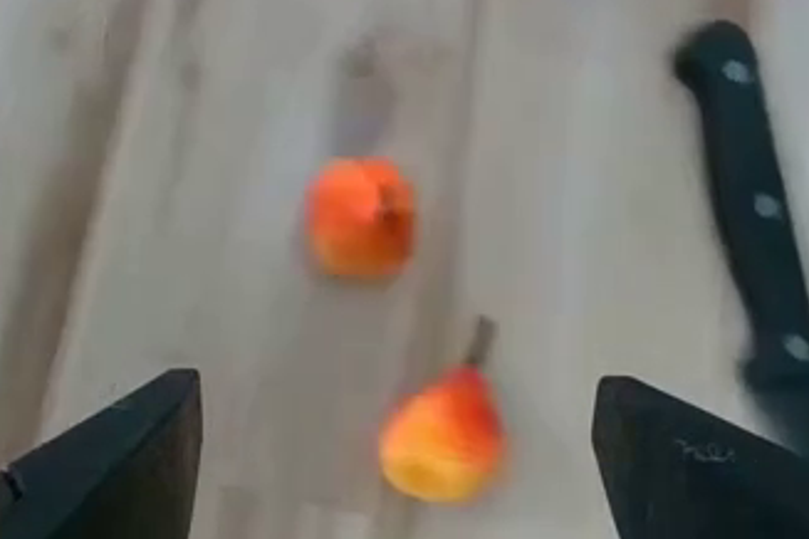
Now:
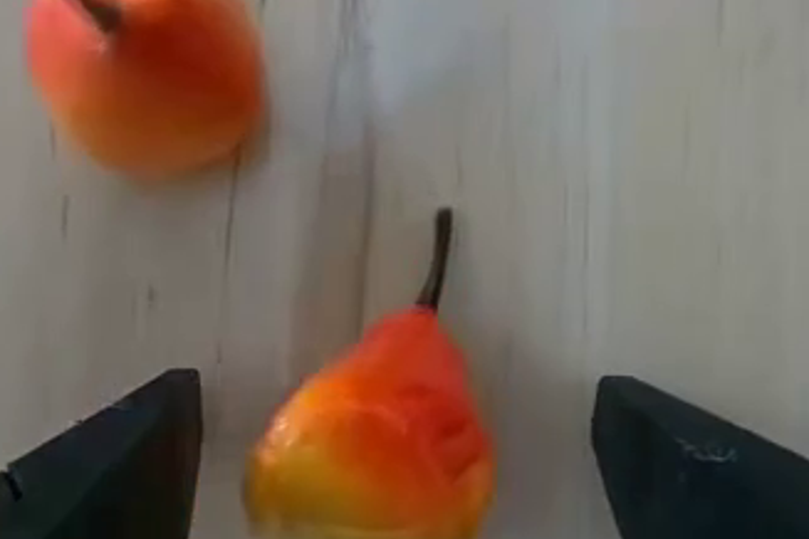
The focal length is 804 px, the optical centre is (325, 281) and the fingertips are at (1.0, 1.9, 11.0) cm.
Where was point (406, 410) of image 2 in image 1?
[462, 414]
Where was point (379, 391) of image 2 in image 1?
[450, 405]
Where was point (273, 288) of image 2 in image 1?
[394, 346]
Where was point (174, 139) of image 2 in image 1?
[370, 266]
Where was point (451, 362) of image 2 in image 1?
[486, 393]
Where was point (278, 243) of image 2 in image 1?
[399, 323]
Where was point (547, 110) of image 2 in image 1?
[539, 273]
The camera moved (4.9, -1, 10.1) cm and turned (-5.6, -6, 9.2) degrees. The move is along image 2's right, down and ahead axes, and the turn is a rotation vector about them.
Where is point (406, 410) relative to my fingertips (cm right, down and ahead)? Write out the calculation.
Match in image 1: (462, 414)
Lens distortion: small
With the camera's turn undone = (462, 414) rotated by (5.6, 6, -9.2) degrees = (562, 306)
Parallax in x = 562 − 406 = 156 px
Pixels from centre = 562 − 325 = 237 px
Depth = (focal length × move right − pixels from centre × move ahead) / parallax = (804 × 4.9 − 237 × 10.1) / 156 = (3939.6 − 2393.7) / 156 = 1545.9 / 156 = 9.9 cm
Right of the camera = (x − centre x) × depth / focal length = (406 − 325) × 9.9 / 804 = 1.0 cm
Down from the camera = (y − centre y) × depth / focal length = (410 − 281) × 9.9 / 804 = 1.6 cm
From the fingertips = (right, down, depth) − fingertips = (1.0, 1.6, 9.9) − (1.0, 1.9, 11.0) = (0.0, -0.3, -1.1) cm
If I closed now, would that point be between the fingertips? yes
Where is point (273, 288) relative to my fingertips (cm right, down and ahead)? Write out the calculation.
Match in image 1: (394, 346)
Lens distortion: small
With the camera's turn undone = (394, 346) rotated by (5.6, 6, -9.2) degrees = (483, 249)
Parallax in x = 483 − 273 = 210 px
Pixels from centre = 483 − 325 = 158 px
Depth = (focal length × move right − pixels from centre × move ahead) / parallax = (804 × 4.9 − 158 × 10.1) / 210 = (3939.6 − 1595.8) / 210 = 2343.8 / 210 = 11.2 cm
Right of the camera = (x − centre x) × depth / focal length = (273 − 325) × 11.2 / 804 = -0.7 cm
Down from the camera = (y − centre y) × depth / focal length = (288 − 281) × 11.2 / 804 = 0.1 cm
From the fingertips = (right, down, depth) − fingertips = (-0.7, 0.1, 11.2) − (1.0, 1.9, 11.0) = (-1.7, -1.8, 0.2) cm
If I closed now, would that point be between the fingertips? maybe
